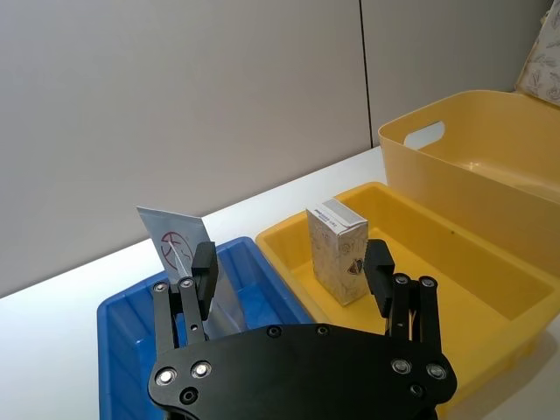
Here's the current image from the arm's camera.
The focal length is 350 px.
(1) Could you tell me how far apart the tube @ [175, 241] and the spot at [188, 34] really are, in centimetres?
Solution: 32.7 centimetres
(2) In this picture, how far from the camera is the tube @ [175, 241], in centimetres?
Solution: 27.3 centimetres
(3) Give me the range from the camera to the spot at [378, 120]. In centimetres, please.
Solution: 67.3 centimetres
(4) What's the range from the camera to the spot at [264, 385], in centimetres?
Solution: 10.4 centimetres
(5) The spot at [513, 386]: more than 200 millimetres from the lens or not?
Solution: yep
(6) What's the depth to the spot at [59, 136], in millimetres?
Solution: 443 millimetres
